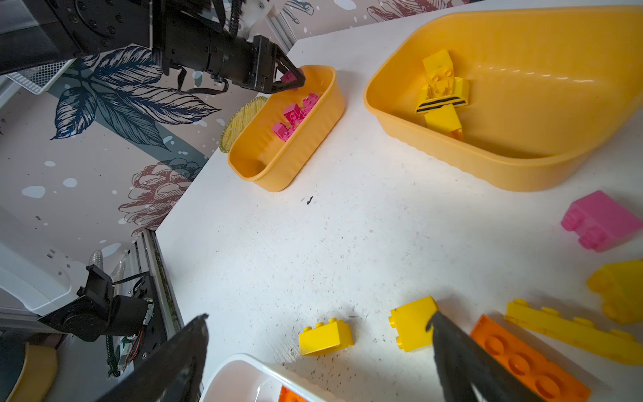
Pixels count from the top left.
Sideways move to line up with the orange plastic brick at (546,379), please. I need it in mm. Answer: 157 right
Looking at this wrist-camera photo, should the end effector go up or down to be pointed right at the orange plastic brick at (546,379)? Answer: down
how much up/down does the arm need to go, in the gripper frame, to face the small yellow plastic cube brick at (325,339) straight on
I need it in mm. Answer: 134 down
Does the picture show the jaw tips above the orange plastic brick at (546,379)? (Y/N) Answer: Y
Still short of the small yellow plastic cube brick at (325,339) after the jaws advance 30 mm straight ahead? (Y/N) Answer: Y
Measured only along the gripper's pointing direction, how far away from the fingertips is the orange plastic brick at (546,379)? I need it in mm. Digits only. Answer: 23
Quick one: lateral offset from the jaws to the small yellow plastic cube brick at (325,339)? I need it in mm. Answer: 6 right
